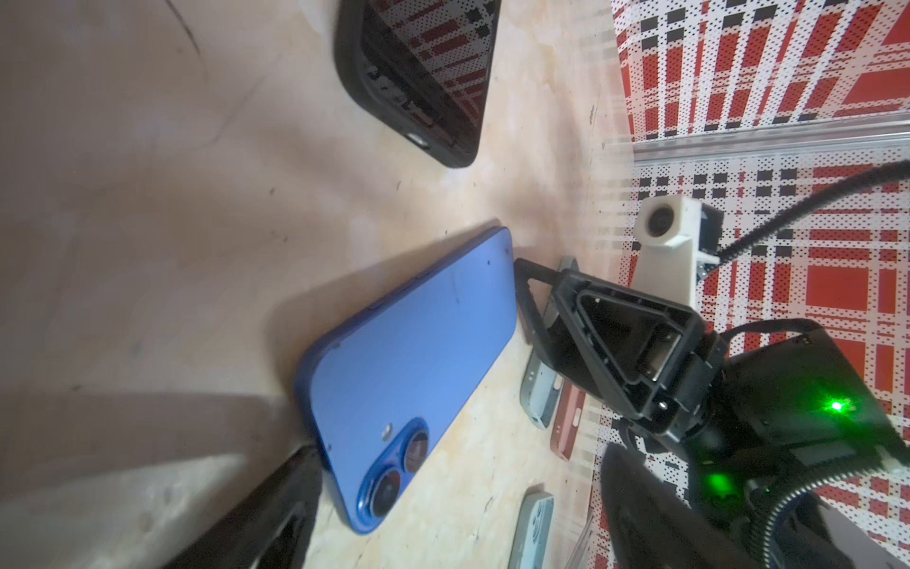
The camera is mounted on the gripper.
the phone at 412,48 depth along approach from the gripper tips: 7.2 cm
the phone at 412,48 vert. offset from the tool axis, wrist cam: 10.6 cm up
